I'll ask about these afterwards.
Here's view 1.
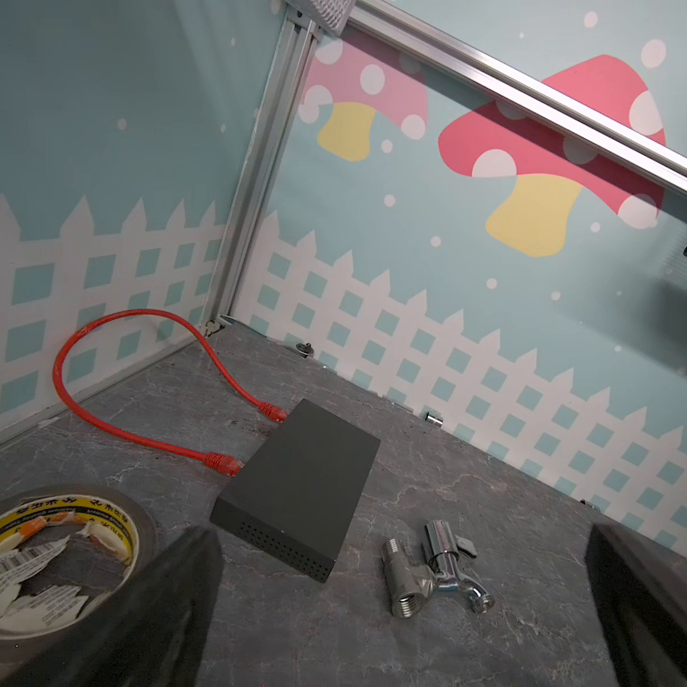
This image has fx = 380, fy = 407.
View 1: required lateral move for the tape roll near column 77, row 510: Left
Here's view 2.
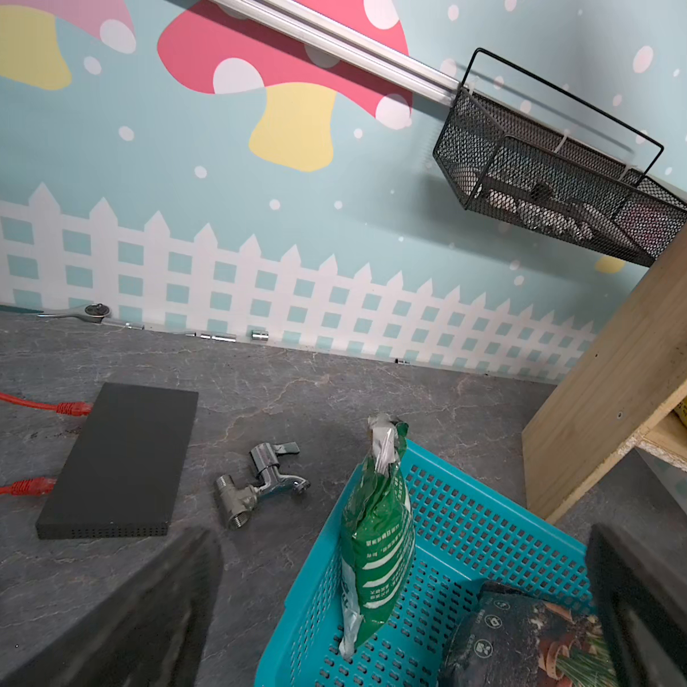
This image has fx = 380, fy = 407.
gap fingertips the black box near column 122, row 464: 40.7 cm
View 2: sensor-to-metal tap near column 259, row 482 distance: 45.0 cm
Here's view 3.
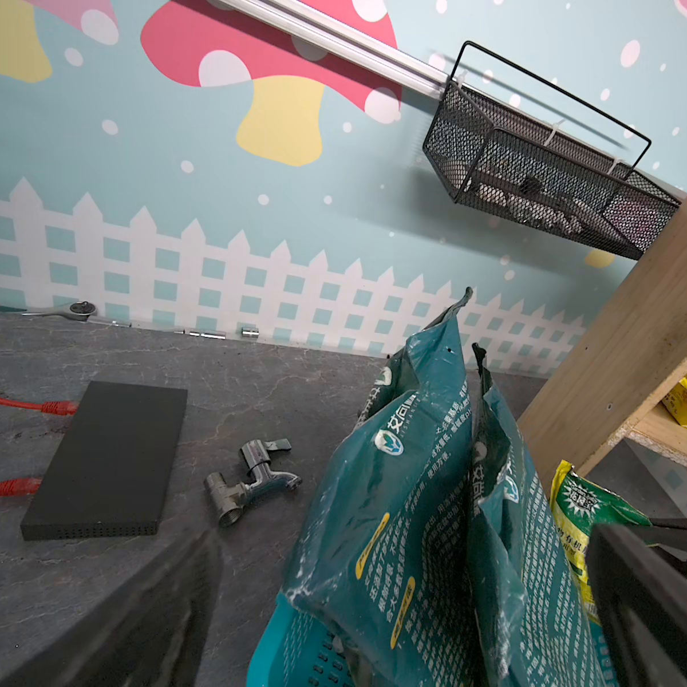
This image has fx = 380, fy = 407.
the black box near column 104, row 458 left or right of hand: Left
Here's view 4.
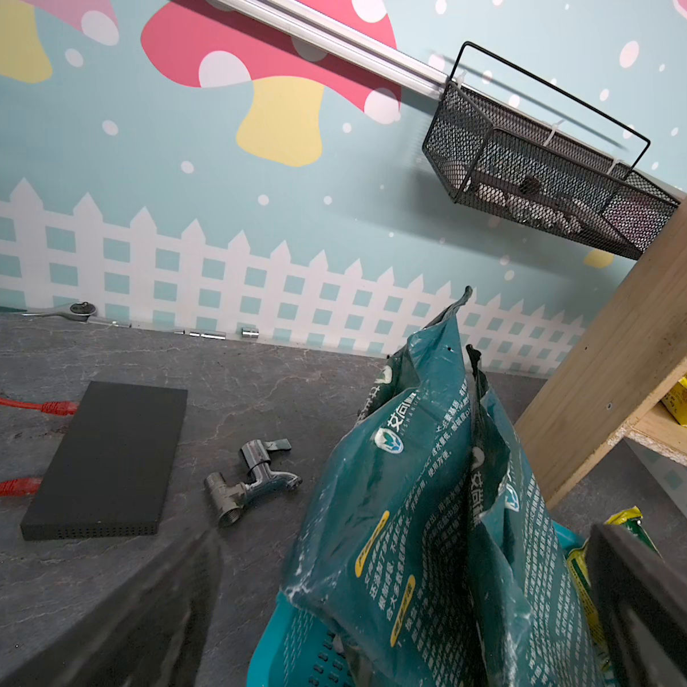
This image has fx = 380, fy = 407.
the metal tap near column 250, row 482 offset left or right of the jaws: Left: 17.0 cm
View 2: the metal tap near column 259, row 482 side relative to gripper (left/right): Left
